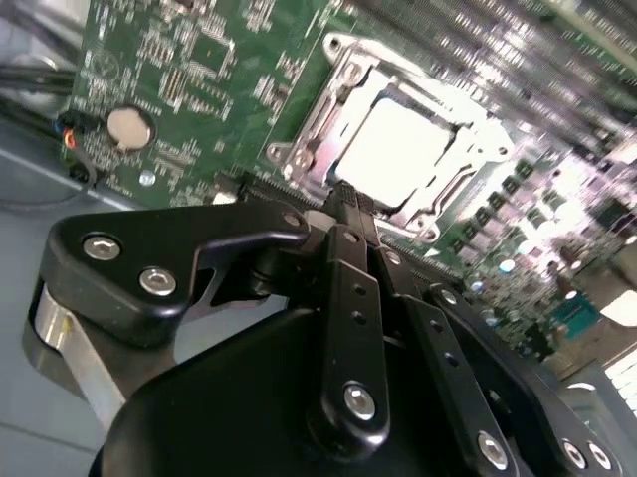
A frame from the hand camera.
**Question:** The surface at [605, 321] or the socket at [398, 149], farther from camera?
(A) the surface at [605, 321] (B) the socket at [398, 149]
**Answer:** A

**Question:** The surface at [125, 251] or the surface at [243, 105], farther from camera?
(A) the surface at [125, 251] (B) the surface at [243, 105]
**Answer:** B

**Question:** The surface at [439, 246] or the surface at [580, 145], farther from camera?
(A) the surface at [580, 145] (B) the surface at [439, 246]
**Answer:** B

